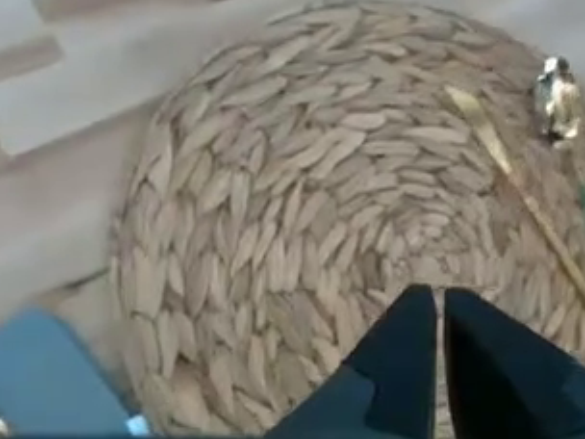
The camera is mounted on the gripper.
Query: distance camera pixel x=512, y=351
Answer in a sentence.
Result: Along the camera's viewing axis, pixel x=512, y=351 is 75 mm out.
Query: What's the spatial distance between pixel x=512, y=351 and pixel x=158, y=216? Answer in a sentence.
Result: The distance from pixel x=512, y=351 to pixel x=158, y=216 is 308 mm.
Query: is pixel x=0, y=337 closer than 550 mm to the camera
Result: yes
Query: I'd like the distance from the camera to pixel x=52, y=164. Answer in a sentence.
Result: Pixel x=52, y=164 lies at roughly 374 mm from the camera.
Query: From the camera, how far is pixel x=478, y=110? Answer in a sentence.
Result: From the lens, pixel x=478, y=110 is about 414 mm away.
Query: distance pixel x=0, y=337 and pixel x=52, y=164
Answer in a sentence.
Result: A straight line from pixel x=0, y=337 to pixel x=52, y=164 would be 97 mm long.
